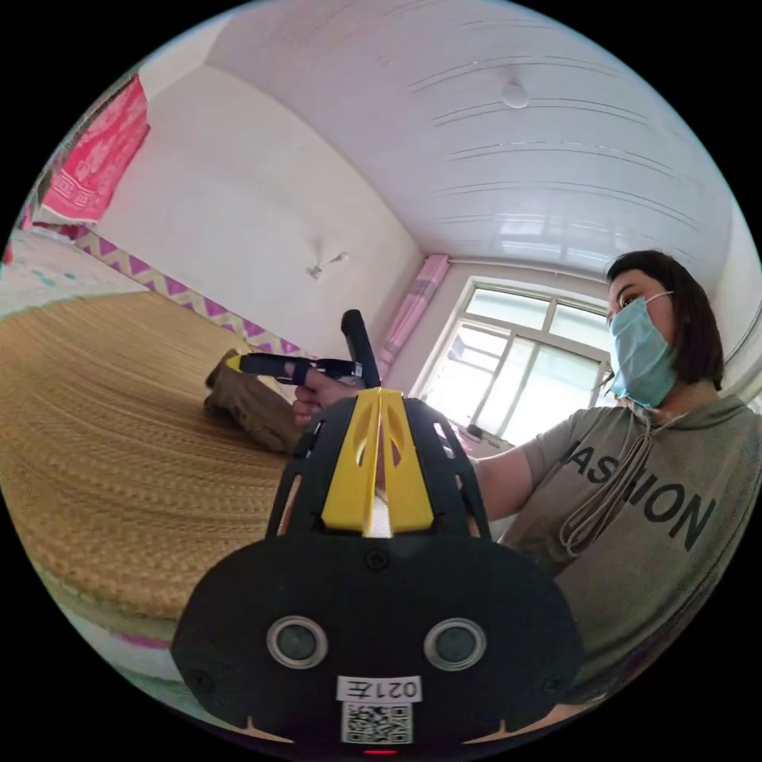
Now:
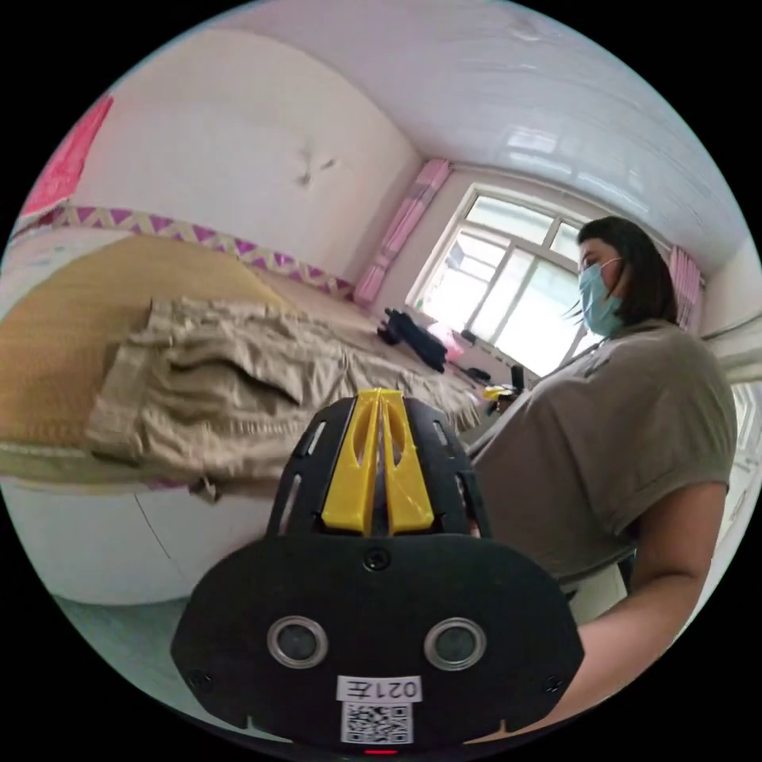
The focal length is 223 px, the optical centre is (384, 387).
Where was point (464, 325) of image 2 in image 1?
[470, 420]
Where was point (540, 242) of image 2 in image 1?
[539, 327]
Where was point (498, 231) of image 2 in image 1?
[497, 321]
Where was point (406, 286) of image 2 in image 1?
[411, 379]
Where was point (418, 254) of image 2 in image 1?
[421, 349]
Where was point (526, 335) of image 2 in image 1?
[533, 421]
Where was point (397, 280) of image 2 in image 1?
[401, 374]
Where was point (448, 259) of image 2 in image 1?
[451, 352]
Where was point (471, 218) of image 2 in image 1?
[471, 311]
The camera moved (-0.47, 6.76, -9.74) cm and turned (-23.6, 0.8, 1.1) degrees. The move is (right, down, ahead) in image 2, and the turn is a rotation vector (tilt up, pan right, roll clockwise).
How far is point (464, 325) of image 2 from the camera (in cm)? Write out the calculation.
Match in image 1: (470, 420)
Lens distortion: small
Without the rotation = (470, 420) rotated by (23.6, -0.8, -1.1) degrees = (468, 325)
Parallax in x = 468 − 464 = 4 px, too small to triangulate
Estimated depth ≈ 236.6 cm
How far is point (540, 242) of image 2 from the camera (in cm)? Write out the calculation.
Match in image 1: (539, 327)
Lens distortion: too large to triangulate
Estimated depth ≈ 184.9 cm
